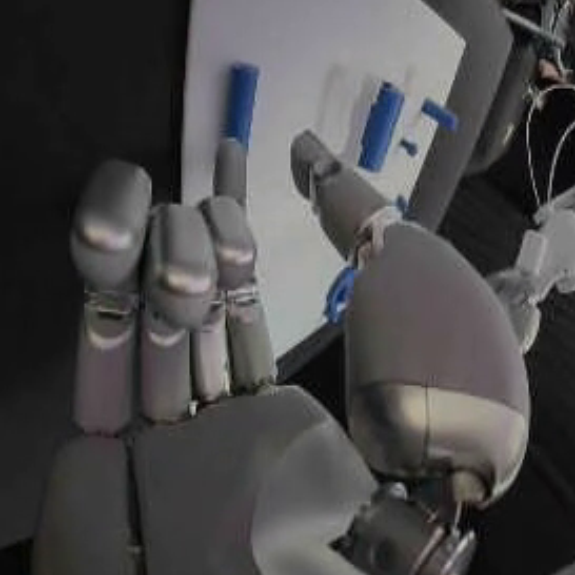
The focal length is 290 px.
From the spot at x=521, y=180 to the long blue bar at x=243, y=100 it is 3455 mm.
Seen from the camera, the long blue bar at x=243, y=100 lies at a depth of 126 mm.
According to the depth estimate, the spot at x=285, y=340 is 390 mm from the camera.
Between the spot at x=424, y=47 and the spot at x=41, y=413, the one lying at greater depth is the spot at x=424, y=47.
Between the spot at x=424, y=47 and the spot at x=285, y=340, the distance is 333 mm.
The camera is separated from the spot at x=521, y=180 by 2347 mm.
